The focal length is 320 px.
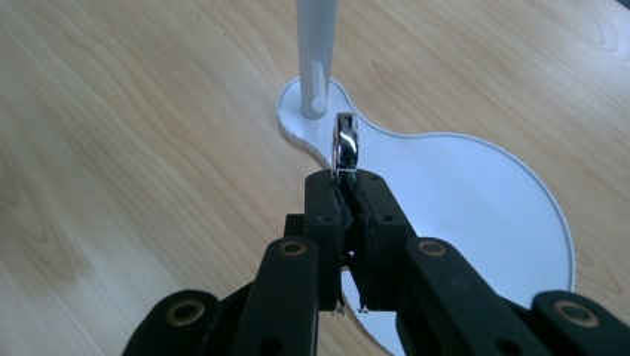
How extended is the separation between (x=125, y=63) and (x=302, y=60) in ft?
0.609

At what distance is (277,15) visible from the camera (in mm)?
289

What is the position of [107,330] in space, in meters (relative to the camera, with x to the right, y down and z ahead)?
(-0.145, 0.107, 0.225)

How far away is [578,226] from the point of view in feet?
0.796

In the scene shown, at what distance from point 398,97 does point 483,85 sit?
0.242 feet

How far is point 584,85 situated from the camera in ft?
0.894

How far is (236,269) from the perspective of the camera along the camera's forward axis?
0.771 feet

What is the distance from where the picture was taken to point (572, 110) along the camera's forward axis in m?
0.267

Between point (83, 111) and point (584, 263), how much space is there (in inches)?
16.09

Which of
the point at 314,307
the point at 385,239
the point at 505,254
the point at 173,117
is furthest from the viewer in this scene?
the point at 173,117

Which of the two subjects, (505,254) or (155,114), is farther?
(155,114)

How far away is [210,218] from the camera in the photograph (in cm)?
24.4

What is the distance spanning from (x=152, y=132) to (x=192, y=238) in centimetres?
9.3

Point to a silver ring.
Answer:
(345, 141)

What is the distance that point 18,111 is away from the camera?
266 mm

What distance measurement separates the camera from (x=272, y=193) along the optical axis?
0.249 meters

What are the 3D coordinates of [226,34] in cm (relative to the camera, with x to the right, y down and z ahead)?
(-7.8, -12.6, 28.4)

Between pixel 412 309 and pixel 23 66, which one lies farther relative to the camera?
pixel 23 66
